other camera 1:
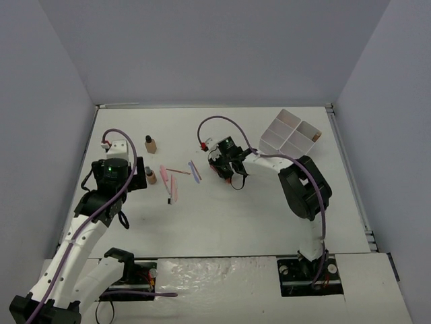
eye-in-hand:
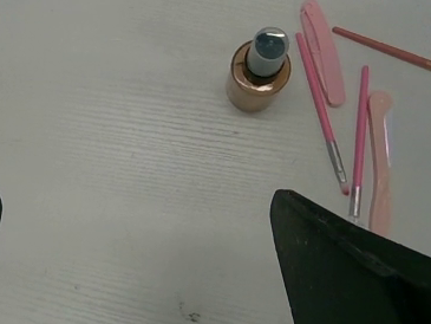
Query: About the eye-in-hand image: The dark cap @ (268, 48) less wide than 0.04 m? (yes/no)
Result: Yes
